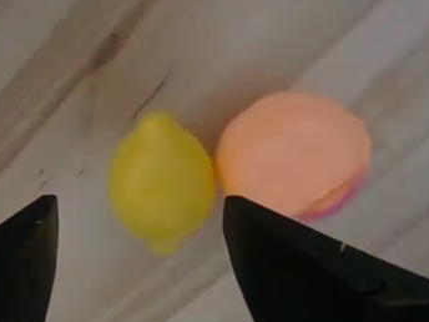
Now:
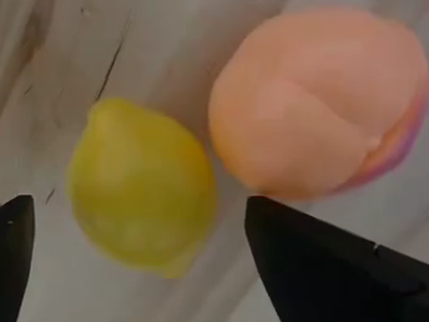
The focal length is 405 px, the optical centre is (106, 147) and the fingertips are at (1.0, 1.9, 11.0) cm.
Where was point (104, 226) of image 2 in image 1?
[128, 202]
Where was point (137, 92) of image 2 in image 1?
[174, 110]
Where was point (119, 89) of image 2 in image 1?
[161, 104]
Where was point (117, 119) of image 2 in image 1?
[164, 128]
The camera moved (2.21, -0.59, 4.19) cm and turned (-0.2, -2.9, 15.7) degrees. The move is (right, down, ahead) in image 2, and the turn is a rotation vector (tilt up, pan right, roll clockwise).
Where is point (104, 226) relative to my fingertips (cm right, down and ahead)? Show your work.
In image 1: (128, 202)
Lens distortion: small
With the camera's turn undone = (128, 202) rotated by (0.2, 2.9, -15.7) degrees = (162, 190)
Shift in x = 162 - 104 = 58 px
Pixels from centre = 162 - 106 = 56 px
Depth = (focal length × move right - pixels from centre × move ahead) / shift = (405 × 2.21 - 56 × 4.19) / 58 = (895.05 - 234.64) / 58 = 660.41 / 58 = 11.4 cm
Right of the camera = (x - centre x) × depth / focal length = (104 - 106) × 11.4 / 405 = -0.1 cm
Down from the camera = (y - centre y) × depth / focal length = (226 - 147) × 11.4 / 405 = 2.2 cm
Offset = (right, down, depth) - fingertips = (-0.1, 2.2, 11.4) - (1.0, 1.9, 11.0) = (-1.1, 0.3, 0.4) cm
Between the fingers? yes
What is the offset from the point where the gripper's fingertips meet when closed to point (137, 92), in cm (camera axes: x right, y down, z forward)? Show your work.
In image 1: (174, 110)
Lens distortion: small
With the camera's turn undone = (174, 110) rotated by (0.2, 2.9, -15.7) degrees = (182, 88)
Shift in x = 182 - 137 = 45 px
Pixels from centre = 182 - 106 = 76 px
Depth = (focal length × move right - pixels from centre × move ahead) / shift = (405 × 2.21 - 76 × 4.19) / 45 = (895.05 - 318.44) / 45 = 576.61 / 45 = 12.8 cm
Right of the camera = (x - centre x) × depth / focal length = (137 - 106) × 12.8 / 405 = 1.0 cm
Down from the camera = (y - centre y) × depth / focal length = (92 - 147) × 12.8 / 405 = -1.7 cm
Offset = (right, down, depth) - fingertips = (1.0, -1.7, 12.8) - (1.0, 1.9, 11.0) = (0.0, -3.6, 1.8) cm
Between the fingers? no
